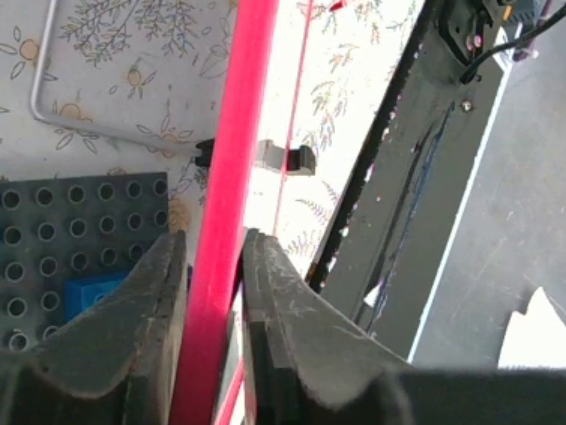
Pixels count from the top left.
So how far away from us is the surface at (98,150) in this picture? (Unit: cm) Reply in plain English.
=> The surface at (98,150) lies at roughly 31.8 centimetres from the camera.
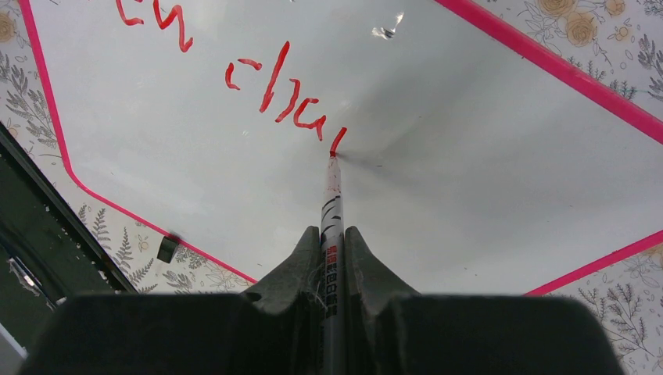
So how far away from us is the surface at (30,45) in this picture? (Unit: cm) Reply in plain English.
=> The surface at (30,45) lies at roughly 33.3 centimetres from the camera.
